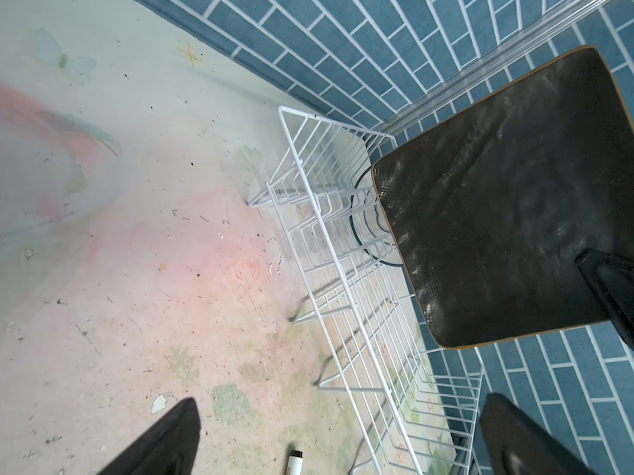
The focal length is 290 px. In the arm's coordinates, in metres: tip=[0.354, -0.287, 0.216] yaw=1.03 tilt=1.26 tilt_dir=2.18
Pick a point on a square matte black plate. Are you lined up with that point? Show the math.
Square matte black plate: at (524, 183)
Going straight down, the gripper lands at: (103, 431)
Error right in the picture ≈ 0.157 m
Error up in the picture ≈ 0.162 m
Picture right, in the arm's axes = (cos(yaw), sin(yaw)) = (cos(1.03), sin(1.03)) = (0.515, 0.857)
Picture up, in the arm's axes = (-sin(yaw), cos(yaw)) = (-0.857, 0.515)
Move = error right × picture right + error up × picture up = 0.157 × (0.515, 0.857) + 0.162 × (-0.857, 0.515) = (-0.058, 0.218) m
Target = tip + move = (0.354, -0.287) + (-0.058, 0.218) = (0.296, -0.069) m
Distance to move = √((-0.058)² + 0.218²) = 0.226 m
Lined up (within 0.02 m)? 0.226 ≥ 0.02, so no
